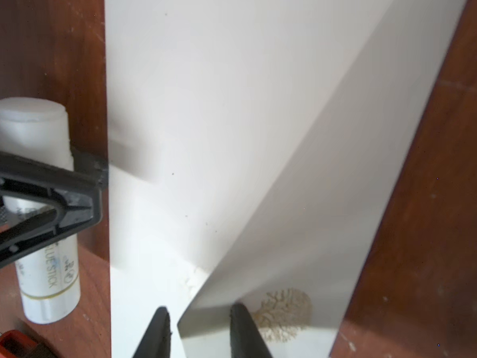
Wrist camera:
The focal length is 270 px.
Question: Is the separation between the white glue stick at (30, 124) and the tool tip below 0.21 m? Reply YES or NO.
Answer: YES

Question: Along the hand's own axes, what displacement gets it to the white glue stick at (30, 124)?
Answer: left 0.055 m, up 0.059 m and forward 0.026 m

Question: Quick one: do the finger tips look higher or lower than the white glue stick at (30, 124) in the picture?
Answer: lower

